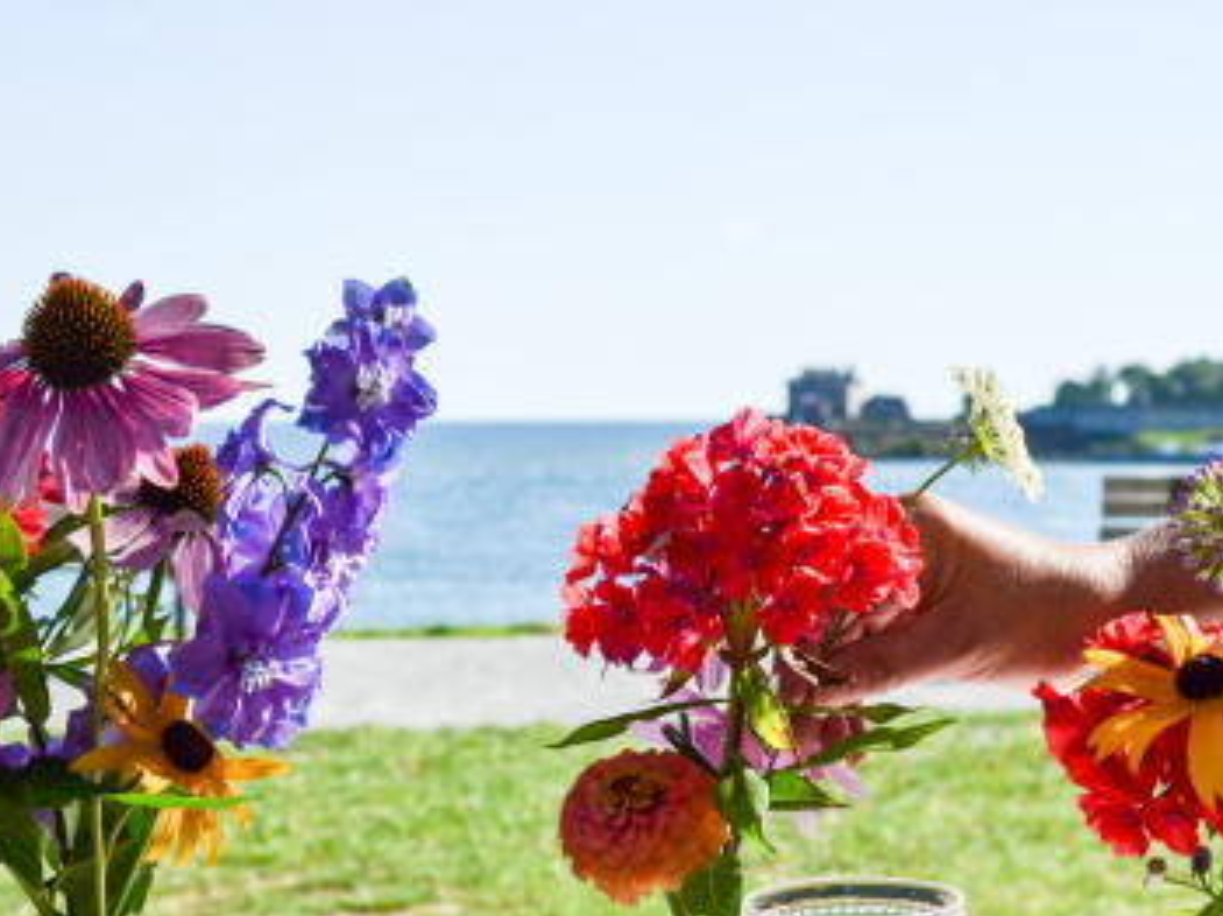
the red flower cluster seen at (x=739, y=547) longest visible dimension	11.8cm
